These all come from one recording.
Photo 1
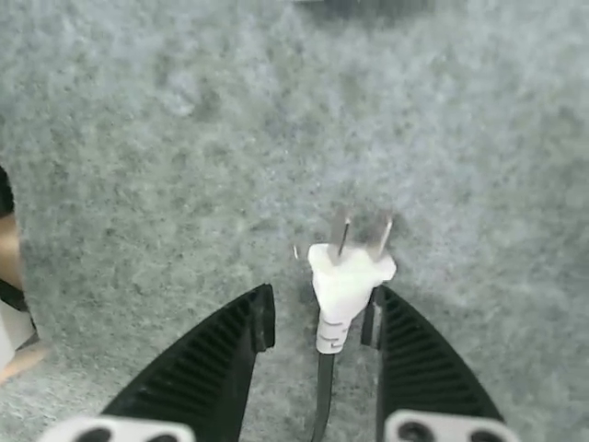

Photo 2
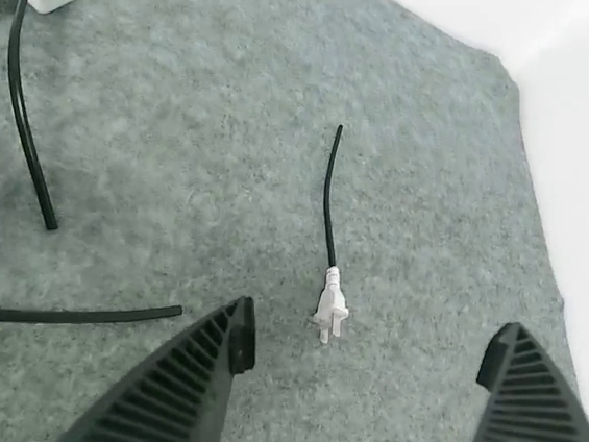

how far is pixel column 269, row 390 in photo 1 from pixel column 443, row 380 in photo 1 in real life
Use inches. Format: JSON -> {"estimate_in": 4.3}
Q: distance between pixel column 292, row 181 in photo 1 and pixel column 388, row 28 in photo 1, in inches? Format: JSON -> {"estimate_in": 2.0}
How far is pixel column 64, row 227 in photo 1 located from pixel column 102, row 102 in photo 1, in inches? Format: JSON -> {"estimate_in": 2.0}
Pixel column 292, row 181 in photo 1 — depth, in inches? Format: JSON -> {"estimate_in": 5.4}
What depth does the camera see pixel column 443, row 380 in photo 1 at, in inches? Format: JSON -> {"estimate_in": 3.4}
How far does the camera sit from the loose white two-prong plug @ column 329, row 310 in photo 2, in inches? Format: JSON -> {"estimate_in": 12.2}
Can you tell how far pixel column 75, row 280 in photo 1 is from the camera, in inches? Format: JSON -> {"estimate_in": 6.5}
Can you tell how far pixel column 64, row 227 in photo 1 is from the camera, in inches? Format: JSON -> {"estimate_in": 6.1}
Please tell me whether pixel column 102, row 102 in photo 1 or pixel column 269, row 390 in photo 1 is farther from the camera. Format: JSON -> {"estimate": "pixel column 269, row 390 in photo 1"}
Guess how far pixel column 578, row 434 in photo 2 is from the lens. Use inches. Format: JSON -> {"estimate_in": 3.3}
